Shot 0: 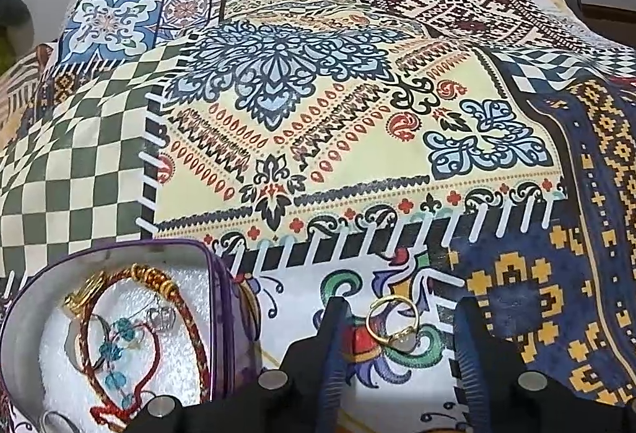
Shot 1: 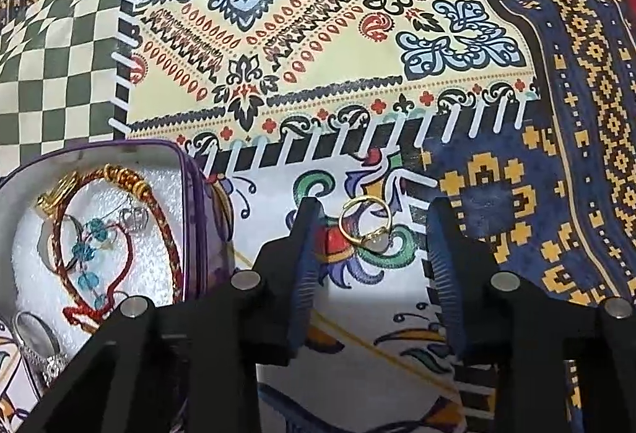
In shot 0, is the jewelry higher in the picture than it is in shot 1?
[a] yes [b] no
[b]
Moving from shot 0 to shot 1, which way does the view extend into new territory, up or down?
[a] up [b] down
[b]
